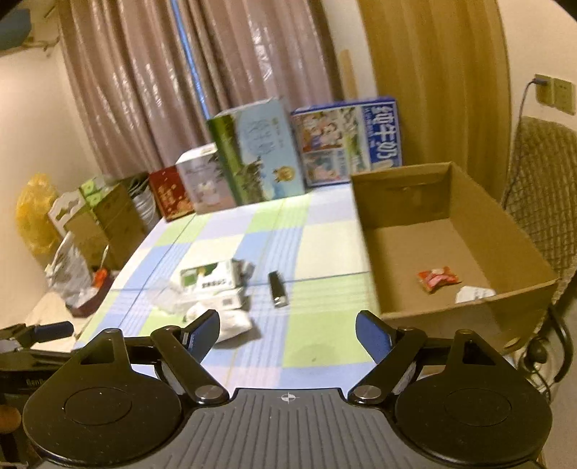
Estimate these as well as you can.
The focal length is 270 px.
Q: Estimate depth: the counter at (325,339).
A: Approximately 371 millimetres.
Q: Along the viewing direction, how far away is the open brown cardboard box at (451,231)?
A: Approximately 475 millimetres.
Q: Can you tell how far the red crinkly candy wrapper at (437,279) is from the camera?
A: Approximately 377 millimetres.
